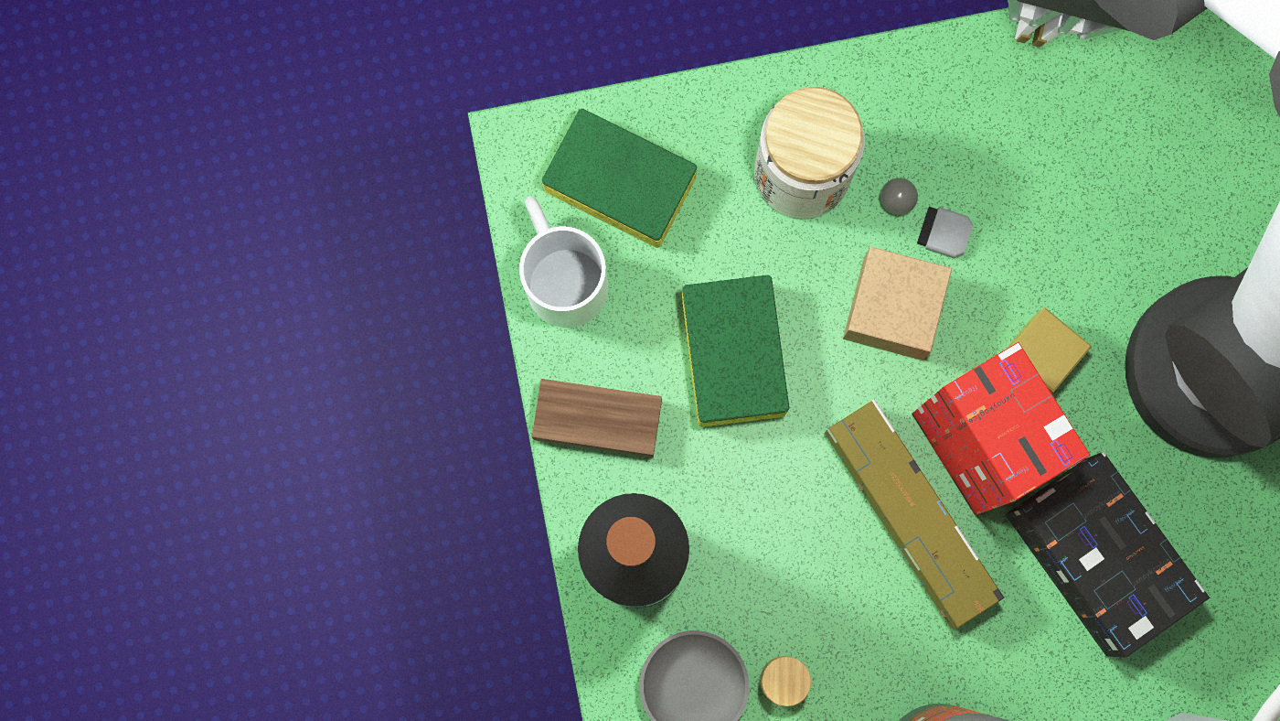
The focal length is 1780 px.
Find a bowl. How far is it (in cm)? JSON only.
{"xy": [694, 679], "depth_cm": 137.8}
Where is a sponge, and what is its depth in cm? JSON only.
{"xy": [735, 350], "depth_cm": 138.1}
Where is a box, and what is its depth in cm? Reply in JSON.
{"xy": [1107, 556], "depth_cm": 133.0}
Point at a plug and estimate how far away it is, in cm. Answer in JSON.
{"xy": [945, 231], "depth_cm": 142.2}
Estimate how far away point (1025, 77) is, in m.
1.45
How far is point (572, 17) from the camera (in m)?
2.34
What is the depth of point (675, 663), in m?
1.38
